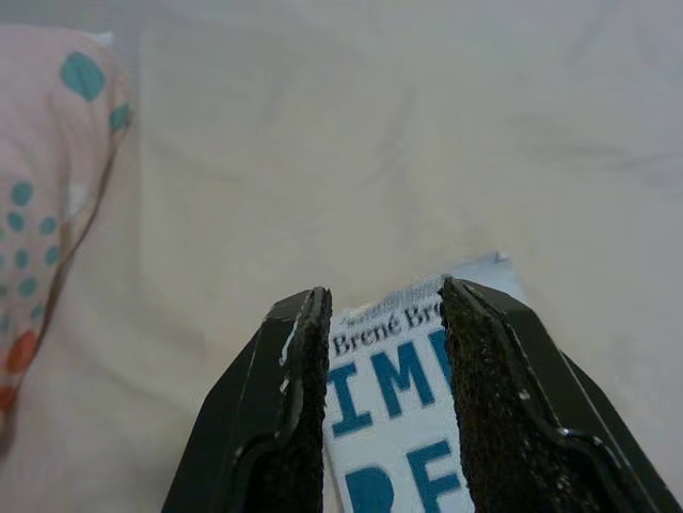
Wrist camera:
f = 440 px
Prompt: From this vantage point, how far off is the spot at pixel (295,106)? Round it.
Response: About 0.40 m

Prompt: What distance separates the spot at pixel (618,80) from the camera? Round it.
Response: About 0.35 m

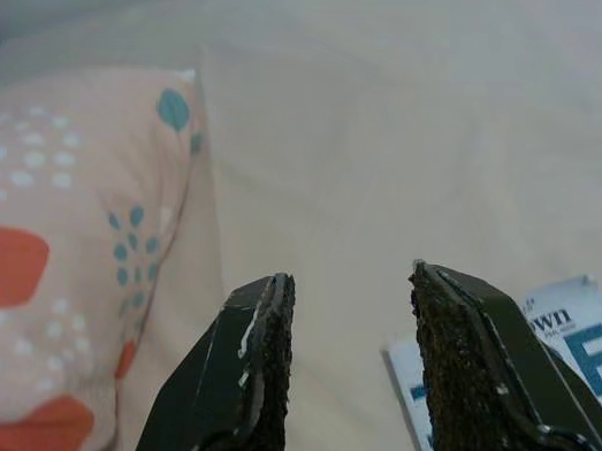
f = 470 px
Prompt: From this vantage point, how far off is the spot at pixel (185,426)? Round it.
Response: About 0.06 m

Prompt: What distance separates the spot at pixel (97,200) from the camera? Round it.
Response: About 0.33 m

